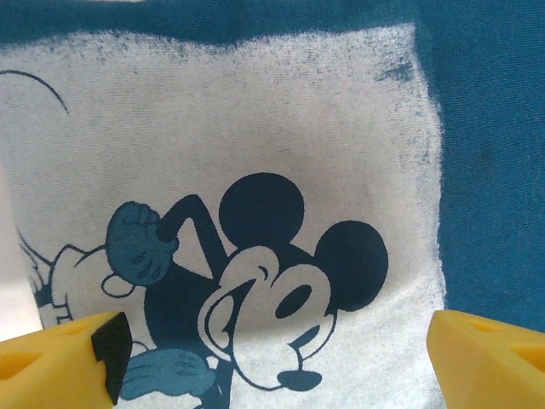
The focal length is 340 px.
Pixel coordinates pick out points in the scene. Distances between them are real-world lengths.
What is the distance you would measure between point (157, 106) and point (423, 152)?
8.2 centimetres

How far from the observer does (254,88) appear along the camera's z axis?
0.10m

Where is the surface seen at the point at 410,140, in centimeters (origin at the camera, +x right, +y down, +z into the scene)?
(4.3, -2.0, 10.4)

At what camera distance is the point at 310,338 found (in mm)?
112

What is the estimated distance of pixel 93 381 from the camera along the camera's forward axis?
0.255ft

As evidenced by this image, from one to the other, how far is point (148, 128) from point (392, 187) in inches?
2.96

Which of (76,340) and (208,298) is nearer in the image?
(76,340)

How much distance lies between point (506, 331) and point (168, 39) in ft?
0.36

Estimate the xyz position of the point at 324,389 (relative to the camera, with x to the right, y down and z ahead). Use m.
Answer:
(0.018, 0.065, 0.116)

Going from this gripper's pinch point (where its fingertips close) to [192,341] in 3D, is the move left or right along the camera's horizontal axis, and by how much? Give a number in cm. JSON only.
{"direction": "left", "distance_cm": 2.7}

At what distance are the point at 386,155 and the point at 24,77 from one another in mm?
103

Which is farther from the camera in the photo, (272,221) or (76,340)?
(272,221)

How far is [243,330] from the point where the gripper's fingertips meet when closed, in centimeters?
1.9

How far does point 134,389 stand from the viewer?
105mm

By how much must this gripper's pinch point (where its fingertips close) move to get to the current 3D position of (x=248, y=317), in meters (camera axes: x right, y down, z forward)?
(-0.009, 0.001, 0.013)

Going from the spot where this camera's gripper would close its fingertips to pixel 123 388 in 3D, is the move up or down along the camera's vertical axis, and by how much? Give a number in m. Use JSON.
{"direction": "down", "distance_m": 0.023}

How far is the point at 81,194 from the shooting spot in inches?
3.63

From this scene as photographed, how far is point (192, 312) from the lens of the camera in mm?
104

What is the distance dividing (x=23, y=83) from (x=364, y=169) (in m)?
0.10

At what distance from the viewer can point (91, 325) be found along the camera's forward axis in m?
0.08

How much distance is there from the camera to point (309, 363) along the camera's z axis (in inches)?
4.45

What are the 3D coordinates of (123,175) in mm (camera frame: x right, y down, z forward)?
(-42, -8, 94)

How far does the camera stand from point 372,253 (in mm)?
110

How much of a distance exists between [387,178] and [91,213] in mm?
89

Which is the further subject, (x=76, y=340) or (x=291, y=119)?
(x=291, y=119)
